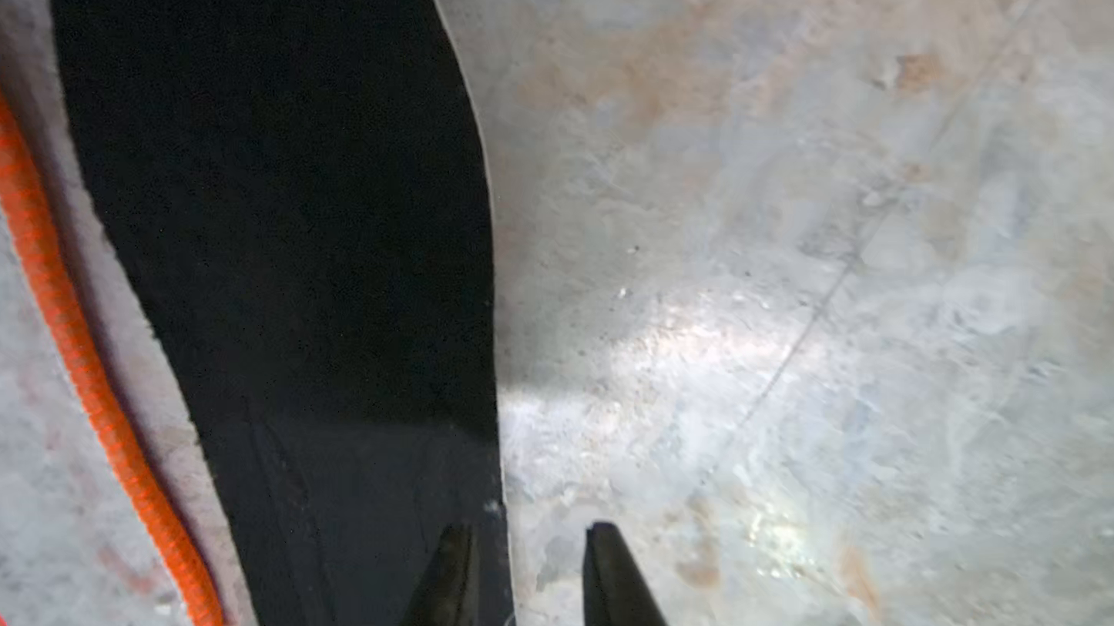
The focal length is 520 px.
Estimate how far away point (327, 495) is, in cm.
12.6
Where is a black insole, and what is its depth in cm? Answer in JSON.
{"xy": [270, 118], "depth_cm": 10.0}
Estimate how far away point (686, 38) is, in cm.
9.9
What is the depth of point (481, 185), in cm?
10.3
